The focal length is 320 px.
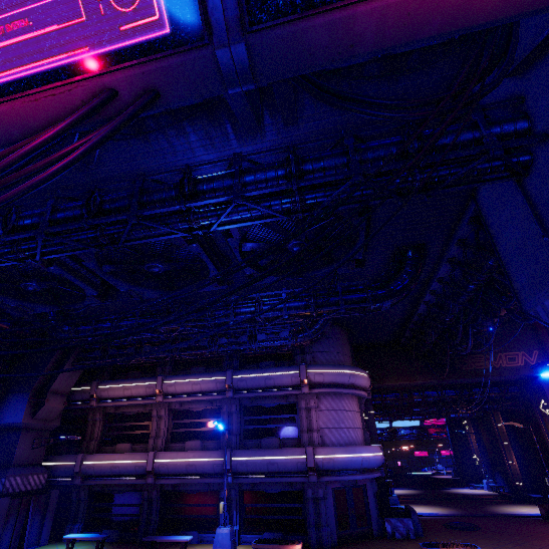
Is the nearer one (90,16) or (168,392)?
(90,16)

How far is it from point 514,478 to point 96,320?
3941cm

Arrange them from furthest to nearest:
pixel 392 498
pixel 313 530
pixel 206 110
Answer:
pixel 392 498, pixel 313 530, pixel 206 110

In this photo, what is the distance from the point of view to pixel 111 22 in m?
3.48

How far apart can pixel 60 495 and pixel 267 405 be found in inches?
591

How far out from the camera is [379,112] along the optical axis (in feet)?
14.4

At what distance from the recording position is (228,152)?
9832 millimetres

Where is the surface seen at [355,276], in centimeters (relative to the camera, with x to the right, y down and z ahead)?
(426, 14, 1723)

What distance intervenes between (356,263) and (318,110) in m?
6.60

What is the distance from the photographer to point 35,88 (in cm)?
364

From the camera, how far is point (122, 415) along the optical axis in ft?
71.9

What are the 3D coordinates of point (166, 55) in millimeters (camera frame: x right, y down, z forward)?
(-1152, -2300, 3436)

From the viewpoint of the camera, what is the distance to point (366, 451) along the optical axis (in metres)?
18.5

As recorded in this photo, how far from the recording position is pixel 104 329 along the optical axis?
52.3ft

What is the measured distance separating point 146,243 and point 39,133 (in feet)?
27.8

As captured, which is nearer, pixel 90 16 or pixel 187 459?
pixel 90 16

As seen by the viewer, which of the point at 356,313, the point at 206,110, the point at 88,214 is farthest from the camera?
the point at 356,313

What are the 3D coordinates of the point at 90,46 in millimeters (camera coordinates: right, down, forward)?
(-2034, -2505, 3559)

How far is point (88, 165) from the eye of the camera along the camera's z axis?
7.74 meters

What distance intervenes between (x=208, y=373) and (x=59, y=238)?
15.2m

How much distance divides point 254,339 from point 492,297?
1220cm

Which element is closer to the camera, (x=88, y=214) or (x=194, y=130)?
(x=88, y=214)

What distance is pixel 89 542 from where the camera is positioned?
18.1m
